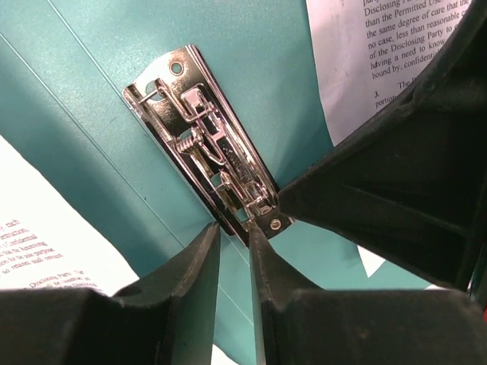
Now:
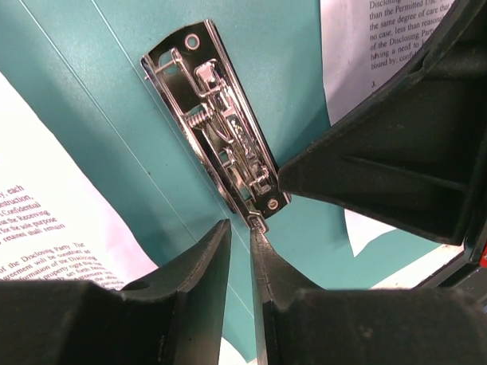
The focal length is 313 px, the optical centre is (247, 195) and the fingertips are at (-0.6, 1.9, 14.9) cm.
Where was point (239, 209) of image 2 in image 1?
[236, 230]
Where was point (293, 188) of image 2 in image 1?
[292, 212]
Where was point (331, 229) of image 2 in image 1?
[343, 247]
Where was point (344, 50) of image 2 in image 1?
[340, 61]
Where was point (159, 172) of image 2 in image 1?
[154, 197]
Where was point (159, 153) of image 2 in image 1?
[152, 178]
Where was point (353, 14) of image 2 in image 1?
[347, 23]
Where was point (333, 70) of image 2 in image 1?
[330, 83]
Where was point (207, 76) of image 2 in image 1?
[194, 100]
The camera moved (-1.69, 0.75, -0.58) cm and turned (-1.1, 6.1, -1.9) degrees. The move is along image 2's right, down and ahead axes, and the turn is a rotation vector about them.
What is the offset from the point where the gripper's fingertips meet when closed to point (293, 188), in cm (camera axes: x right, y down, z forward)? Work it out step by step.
In image 1: (292, 212)
Lens distortion: small
With the camera's turn undone = (292, 212) rotated by (1.1, -6.1, 1.9) degrees = (258, 207)
Shift in x = 258 - 293 = -35 px
Pixels from centre = 258 - 247 = 11 px
Depth = (focal length × move right - pixels from centre × move ahead) / shift = (313 × (-1.69) - 11 × (-0.58)) / (-35) = (-528.97 - (-6.38)) / (-35) = -522.59 / (-35) = 14.9 cm
Right of the camera = (x - centre x) × depth / focal length = (293 - 247) × 14.9 / 313 = 2.2 cm
Down from the camera = (y - centre y) × depth / focal length = (188 - 195) × 14.9 / 313 = -0.3 cm
Offset = (right, down, depth) - fingertips = (2.2, -0.3, 14.9) - (-0.6, 1.9, 14.9) = (2.8, -2.2, 0.0) cm
If I closed now, would that point be between the fingertips? no
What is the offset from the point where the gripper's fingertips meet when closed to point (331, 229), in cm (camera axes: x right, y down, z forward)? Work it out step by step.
In image 1: (343, 247)
Lens distortion: small
With the camera's turn undone = (343, 247) rotated by (1.1, -6.1, 1.9) degrees = (306, 242)
Shift in x = 306 - 331 = -25 px
Pixels from centre = 306 - 247 = 59 px
Depth = (focal length × move right - pixels from centre × move ahead) / shift = (313 × (-1.69) - 59 × (-0.58)) / (-25) = (-528.97 - (-34.22)) / (-25) = -494.75 / (-25) = 19.8 cm
Right of the camera = (x - centre x) × depth / focal length = (331 - 247) × 19.8 / 313 = 5.3 cm
Down from the camera = (y - centre y) × depth / focal length = (229 - 195) × 19.8 / 313 = 2.2 cm
Offset = (right, down, depth) - fingertips = (5.3, 2.2, 19.8) - (-0.6, 1.9, 14.9) = (5.9, 0.3, 4.9) cm
If I closed now, would that point be between the fingertips? no
